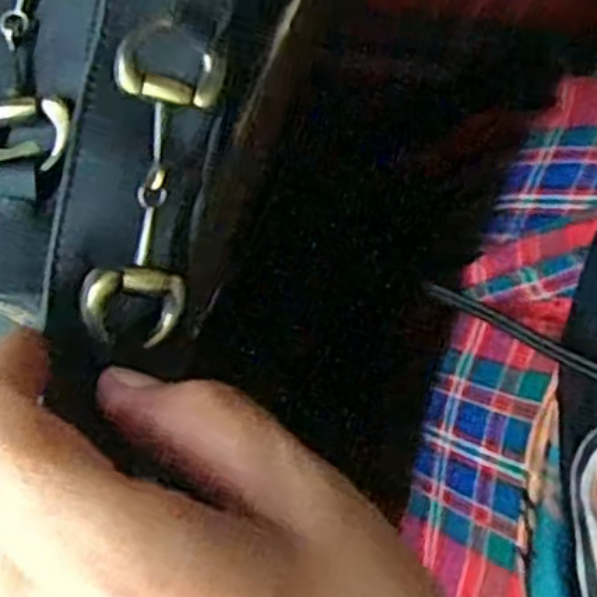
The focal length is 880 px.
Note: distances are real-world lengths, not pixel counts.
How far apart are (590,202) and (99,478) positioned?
211 mm

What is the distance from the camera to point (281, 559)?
153mm

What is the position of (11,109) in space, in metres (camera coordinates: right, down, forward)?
(-0.069, -0.046, 0.208)

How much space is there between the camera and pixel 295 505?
168mm

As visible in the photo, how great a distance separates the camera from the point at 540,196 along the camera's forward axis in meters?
0.318

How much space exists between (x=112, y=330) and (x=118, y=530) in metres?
0.066

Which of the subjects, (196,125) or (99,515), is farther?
(196,125)

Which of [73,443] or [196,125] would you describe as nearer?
[73,443]

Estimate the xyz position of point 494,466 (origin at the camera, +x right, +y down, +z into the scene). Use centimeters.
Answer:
(6.5, 5.5, 30.6)

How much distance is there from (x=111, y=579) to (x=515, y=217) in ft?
0.737

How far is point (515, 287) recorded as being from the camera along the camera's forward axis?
305mm

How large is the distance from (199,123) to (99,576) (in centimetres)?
11.4

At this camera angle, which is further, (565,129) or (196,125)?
(565,129)

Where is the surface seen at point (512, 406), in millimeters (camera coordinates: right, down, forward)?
(71, 35, 301)

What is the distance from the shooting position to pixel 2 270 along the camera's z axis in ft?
0.664

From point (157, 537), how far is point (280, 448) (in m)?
0.040

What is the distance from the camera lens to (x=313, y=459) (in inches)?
7.09

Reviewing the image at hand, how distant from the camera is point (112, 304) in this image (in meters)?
0.197

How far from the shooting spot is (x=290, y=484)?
0.563 feet

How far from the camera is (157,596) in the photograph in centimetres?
13.8

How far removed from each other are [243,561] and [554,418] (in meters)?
0.155

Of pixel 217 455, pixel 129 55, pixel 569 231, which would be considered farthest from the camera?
pixel 569 231

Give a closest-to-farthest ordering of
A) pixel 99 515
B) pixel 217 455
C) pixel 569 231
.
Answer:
pixel 99 515, pixel 217 455, pixel 569 231
